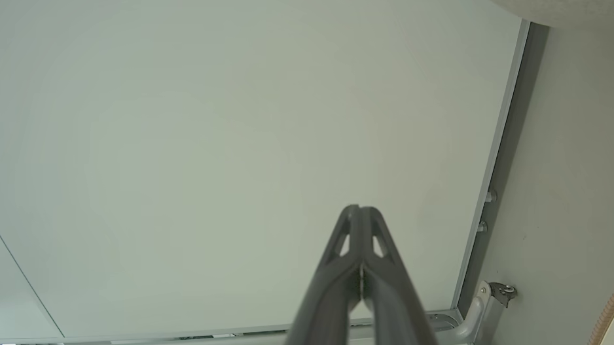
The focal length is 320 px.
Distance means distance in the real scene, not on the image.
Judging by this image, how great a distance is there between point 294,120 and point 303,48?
0.141m

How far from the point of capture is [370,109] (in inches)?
27.02

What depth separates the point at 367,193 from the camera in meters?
0.775

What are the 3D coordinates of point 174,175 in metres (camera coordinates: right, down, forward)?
(-0.277, 0.007, 0.720)

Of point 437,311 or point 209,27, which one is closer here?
point 209,27

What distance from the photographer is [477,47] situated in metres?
0.630

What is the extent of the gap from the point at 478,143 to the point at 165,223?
75.0cm

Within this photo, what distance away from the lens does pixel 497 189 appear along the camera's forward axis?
81.4 cm

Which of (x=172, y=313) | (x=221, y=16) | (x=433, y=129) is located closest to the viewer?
(x=221, y=16)

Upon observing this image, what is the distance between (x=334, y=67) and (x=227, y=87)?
0.688 ft

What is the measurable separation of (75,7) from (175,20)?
15.7 cm

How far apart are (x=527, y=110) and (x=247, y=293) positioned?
2.777 ft

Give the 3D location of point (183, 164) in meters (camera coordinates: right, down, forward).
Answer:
(-0.254, -0.015, 0.709)

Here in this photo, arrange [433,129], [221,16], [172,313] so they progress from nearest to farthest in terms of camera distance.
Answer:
[221,16] < [433,129] < [172,313]

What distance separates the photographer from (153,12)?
0.572 m

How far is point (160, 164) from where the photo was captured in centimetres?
70.7

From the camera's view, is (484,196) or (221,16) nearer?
(221,16)

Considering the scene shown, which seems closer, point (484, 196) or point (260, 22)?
point (260, 22)

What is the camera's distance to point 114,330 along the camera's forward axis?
36.36 inches

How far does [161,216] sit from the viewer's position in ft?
2.511

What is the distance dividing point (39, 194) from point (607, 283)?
3.670ft

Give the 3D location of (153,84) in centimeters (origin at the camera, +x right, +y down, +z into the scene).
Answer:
(-27.7, -16.0, 63.2)

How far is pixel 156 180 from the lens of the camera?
723 millimetres
